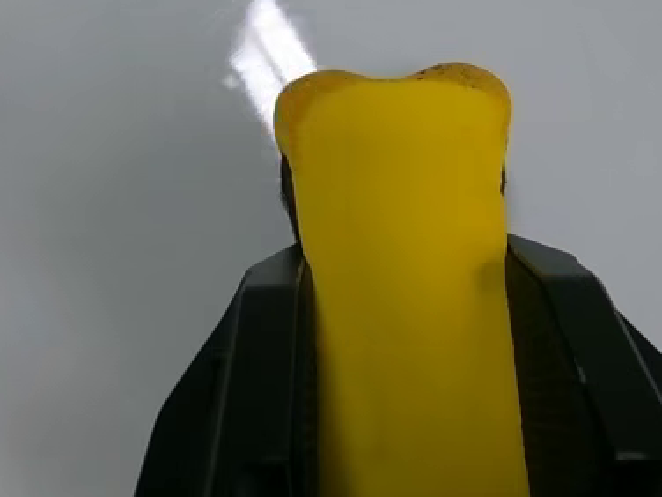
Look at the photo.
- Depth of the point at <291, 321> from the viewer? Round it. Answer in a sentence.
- It's 8 cm away.
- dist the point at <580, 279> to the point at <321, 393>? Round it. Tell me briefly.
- About 3 cm.
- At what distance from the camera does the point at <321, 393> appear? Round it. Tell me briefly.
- Somewhere near 9 cm.
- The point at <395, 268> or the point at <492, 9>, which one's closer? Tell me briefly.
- The point at <395, 268>, I think.
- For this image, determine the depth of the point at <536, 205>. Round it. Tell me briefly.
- About 13 cm.
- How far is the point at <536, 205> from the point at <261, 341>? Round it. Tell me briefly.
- Roughly 7 cm.
